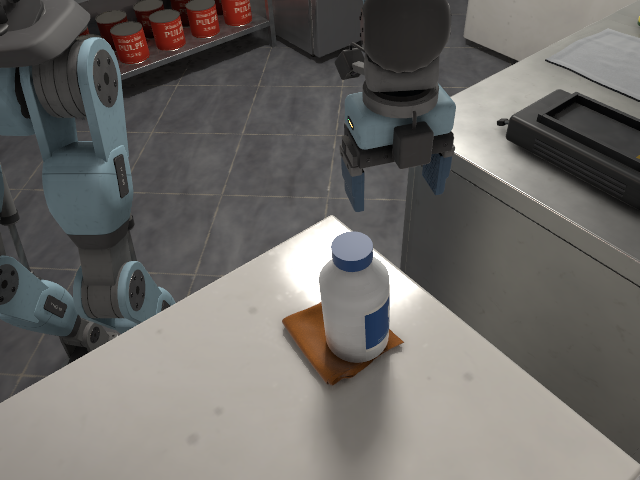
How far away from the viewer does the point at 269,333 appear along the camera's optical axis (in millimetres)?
764

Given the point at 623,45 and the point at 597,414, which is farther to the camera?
the point at 623,45

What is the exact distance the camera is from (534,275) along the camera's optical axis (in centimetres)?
93.5

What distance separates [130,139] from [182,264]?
2.963 feet

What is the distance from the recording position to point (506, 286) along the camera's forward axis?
100.7cm

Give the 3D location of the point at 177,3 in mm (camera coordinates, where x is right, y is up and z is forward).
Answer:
(-769, 1276, 3003)

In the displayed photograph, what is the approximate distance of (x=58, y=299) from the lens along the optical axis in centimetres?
146.8

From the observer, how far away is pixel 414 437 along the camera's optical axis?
650mm

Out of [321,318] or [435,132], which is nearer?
[435,132]

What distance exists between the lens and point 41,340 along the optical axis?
1821 millimetres

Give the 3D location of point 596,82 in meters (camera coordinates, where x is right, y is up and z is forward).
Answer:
(0.539, 0.307, 1.085)

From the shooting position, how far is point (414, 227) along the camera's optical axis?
45.43 inches

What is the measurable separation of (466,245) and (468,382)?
395 mm

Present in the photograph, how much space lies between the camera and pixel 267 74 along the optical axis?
300.3cm

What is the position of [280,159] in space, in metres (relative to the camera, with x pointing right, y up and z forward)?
(-0.174, 0.356, 2.458)

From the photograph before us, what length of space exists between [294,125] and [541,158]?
1.83m

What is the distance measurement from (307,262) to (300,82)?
7.369ft

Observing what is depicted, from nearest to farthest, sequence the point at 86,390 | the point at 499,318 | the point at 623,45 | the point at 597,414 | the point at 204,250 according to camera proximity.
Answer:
the point at 86,390 < the point at 597,414 < the point at 499,318 < the point at 623,45 < the point at 204,250

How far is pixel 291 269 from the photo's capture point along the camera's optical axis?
84.5 centimetres

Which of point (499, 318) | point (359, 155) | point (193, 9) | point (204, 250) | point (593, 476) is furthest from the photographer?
point (193, 9)

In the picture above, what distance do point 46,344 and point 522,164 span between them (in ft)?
5.19

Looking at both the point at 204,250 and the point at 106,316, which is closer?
the point at 106,316

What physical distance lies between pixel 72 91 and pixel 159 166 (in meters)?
1.47
